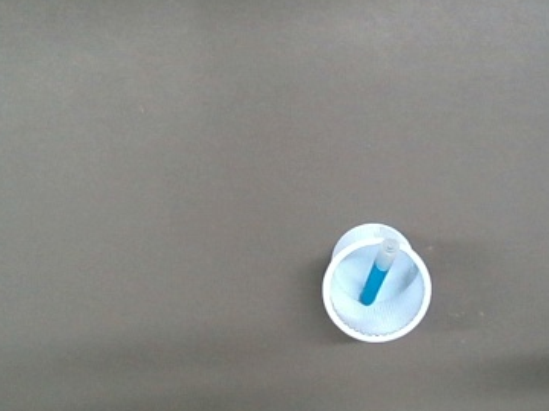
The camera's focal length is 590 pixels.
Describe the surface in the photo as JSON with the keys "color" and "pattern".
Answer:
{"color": "grey-brown", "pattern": "plain"}
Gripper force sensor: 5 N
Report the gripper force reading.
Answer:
The gripper force reading is 5 N.
What depth would a depth sensor at the camera report for the spot at x=182, y=38? A rough figure will do.
Answer:
It's about 573 mm away.
Give me the range from the camera to the spot at x=197, y=302. A rough figure will do.
Answer:
Around 601 mm.
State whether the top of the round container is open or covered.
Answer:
The top of the round container is open.
Would you say the blue cup seen at x=409, y=312 lies more than 800 mm from where the camera is? Yes or no?
Answer:
no
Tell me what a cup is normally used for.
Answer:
A cup is normally used for holding drinks or small items.
